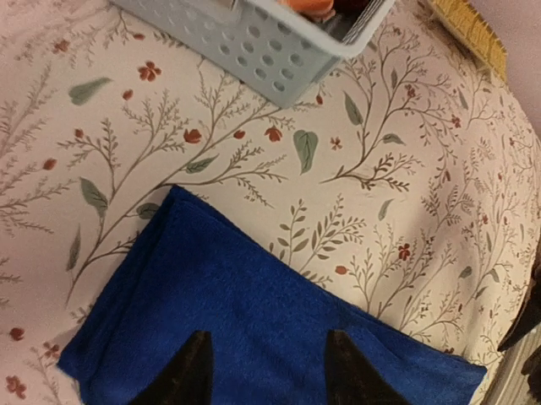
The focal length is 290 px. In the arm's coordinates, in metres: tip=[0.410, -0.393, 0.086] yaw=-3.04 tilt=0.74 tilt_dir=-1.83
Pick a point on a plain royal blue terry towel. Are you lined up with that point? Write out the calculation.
Plain royal blue terry towel: at (192, 274)
Spot straight below the gripper: (233, 315)
Error right in the image ≈ -0.023 m
Error up in the image ≈ 0.023 m
Image right, in the arm's axes = (cos(yaw), sin(yaw)) = (cos(-3.04), sin(-3.04)) = (-0.995, -0.101)
Image up, in the arm's axes = (-sin(yaw), cos(yaw)) = (0.101, -0.995)
Move = error right × image right + error up × image up = -0.023 × (-0.995, -0.101) + 0.023 × (0.101, -0.995) = (0.025, -0.021) m
Target = tip + move = (0.410, -0.393) + (0.025, -0.021) = (0.435, -0.414) m
Length of the move = √(0.025² + (-0.021)²) = 0.033 m
Lined up (within 0.02 m)? 0.033 ≥ 0.02, so no
